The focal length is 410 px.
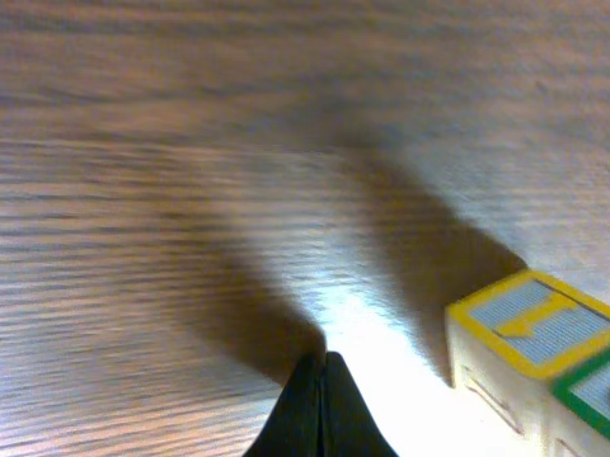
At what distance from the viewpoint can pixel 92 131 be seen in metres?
0.066

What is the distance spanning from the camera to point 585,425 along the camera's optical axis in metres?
0.073

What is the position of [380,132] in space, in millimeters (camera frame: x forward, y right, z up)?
(82, 15, 19)

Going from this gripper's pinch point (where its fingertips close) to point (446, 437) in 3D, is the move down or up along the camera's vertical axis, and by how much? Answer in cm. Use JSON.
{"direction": "down", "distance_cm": 2.9}

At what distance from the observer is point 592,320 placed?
91 millimetres

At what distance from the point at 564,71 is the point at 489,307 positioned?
5.8 centimetres

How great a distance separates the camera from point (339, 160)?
0.081 meters

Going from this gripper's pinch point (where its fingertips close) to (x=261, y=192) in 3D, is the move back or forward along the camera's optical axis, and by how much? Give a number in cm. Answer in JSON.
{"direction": "back", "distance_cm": 1.7}

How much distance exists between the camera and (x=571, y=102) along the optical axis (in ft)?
0.311

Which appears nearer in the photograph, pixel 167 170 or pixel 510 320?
pixel 167 170

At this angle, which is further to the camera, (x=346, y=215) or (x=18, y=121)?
(x=346, y=215)

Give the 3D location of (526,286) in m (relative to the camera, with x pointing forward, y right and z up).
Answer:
(0.103, 0.057, -0.015)

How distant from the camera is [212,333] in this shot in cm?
8.5

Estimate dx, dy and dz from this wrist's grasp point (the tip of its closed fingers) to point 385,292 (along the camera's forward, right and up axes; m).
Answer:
(0.000, 0.015, 0.019)

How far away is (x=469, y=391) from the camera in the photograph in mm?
107

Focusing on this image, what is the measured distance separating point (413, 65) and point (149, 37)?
0.048m

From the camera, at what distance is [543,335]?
90mm

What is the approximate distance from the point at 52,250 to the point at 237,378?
0.146 ft

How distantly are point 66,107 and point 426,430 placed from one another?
0.117m

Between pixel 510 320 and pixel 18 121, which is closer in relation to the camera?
pixel 18 121

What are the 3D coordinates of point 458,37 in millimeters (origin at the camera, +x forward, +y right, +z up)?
(80, 31, 38)

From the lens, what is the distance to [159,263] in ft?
0.251

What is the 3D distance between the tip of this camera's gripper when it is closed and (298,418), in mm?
31
